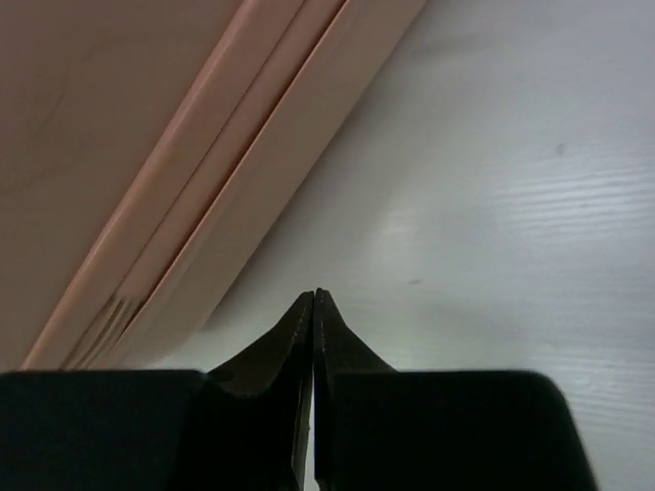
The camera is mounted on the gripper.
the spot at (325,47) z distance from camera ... 17 cm.
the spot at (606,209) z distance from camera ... 20 cm.
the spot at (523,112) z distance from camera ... 22 cm.
